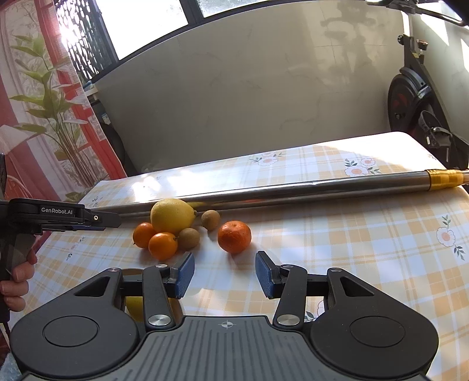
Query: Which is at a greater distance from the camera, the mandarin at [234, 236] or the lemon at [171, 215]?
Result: the lemon
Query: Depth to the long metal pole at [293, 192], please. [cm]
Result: roughly 27.6 centimeters
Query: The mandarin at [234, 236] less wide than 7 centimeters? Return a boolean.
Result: true
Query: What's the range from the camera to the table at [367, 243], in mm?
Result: roughly 200 millimeters
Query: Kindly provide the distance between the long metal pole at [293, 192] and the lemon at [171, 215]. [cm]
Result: roughly 16.4 centimeters
